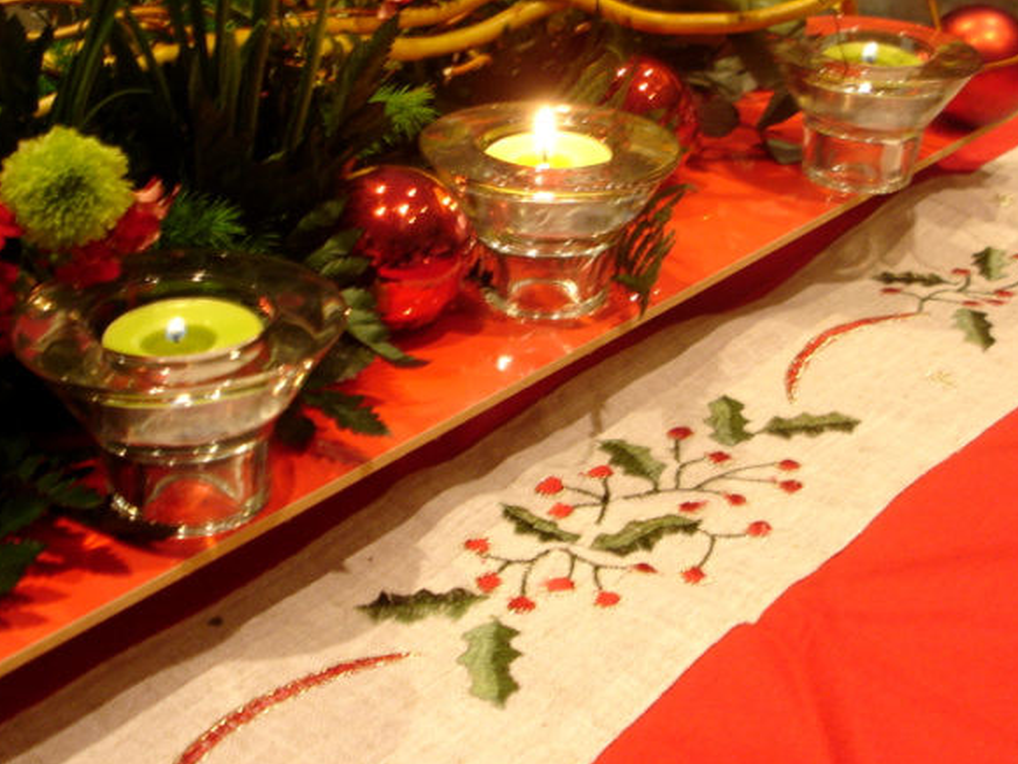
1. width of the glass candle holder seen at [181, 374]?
about 0.07 m
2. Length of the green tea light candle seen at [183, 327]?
about 0.04 m
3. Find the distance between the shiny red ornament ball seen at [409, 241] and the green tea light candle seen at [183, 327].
about 0.10 m
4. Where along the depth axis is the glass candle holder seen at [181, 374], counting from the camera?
about 0.49 m
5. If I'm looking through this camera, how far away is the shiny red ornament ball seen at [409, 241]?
about 0.58 m
